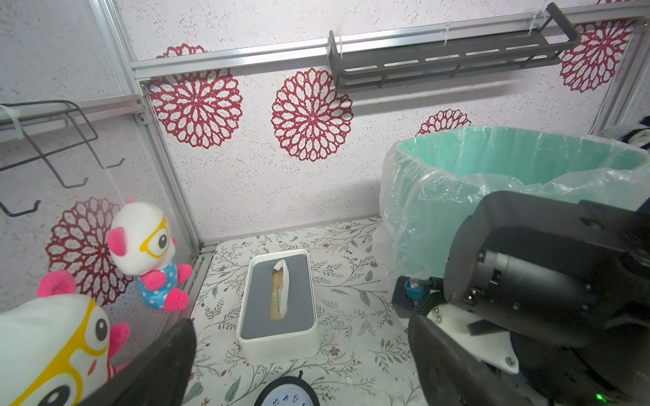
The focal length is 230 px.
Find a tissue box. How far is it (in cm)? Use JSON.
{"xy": [272, 341], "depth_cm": 32.2}
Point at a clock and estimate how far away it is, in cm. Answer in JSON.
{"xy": [287, 391], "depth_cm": 29.1}
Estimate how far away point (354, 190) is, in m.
0.66
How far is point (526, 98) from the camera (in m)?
0.60
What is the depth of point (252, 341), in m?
0.32
